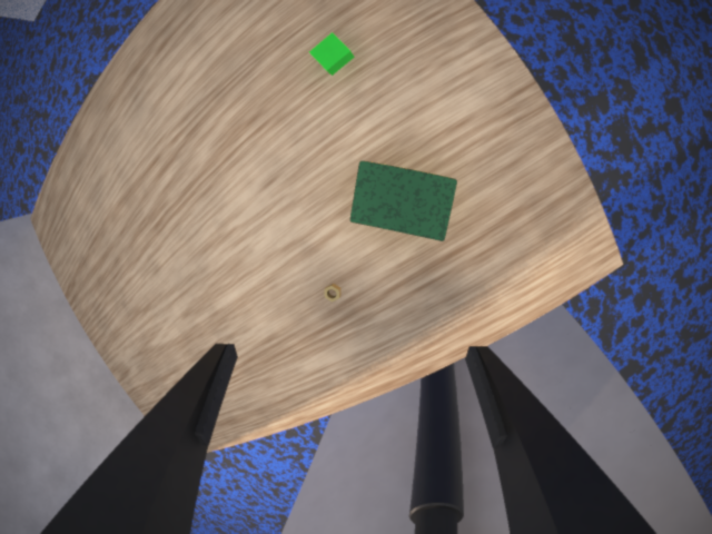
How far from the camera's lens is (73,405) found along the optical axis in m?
0.404

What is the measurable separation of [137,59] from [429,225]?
1.439ft

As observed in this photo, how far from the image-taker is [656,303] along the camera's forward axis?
1025mm

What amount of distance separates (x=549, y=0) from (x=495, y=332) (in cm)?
128.5

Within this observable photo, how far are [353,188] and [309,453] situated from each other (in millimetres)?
1716

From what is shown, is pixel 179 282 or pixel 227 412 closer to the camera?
pixel 179 282

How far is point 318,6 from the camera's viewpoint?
0.888 ft

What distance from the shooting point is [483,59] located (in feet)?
0.850

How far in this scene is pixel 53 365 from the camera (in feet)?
1.328

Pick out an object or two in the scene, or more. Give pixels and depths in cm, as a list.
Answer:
- block (332, 53): 26.8 cm
- nut (330, 296): 35.6 cm
- sponge (403, 200): 27.9 cm

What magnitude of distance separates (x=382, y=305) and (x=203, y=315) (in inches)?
9.39

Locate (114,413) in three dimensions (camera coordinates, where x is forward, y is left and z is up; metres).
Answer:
(0.469, 0.456, -0.276)

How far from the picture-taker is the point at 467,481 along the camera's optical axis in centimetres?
52.0

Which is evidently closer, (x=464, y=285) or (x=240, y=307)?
(x=464, y=285)

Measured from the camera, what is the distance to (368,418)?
0.935 meters

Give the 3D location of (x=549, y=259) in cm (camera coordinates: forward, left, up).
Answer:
(30.1, -19.7, 0.7)

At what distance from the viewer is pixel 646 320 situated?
1.056m
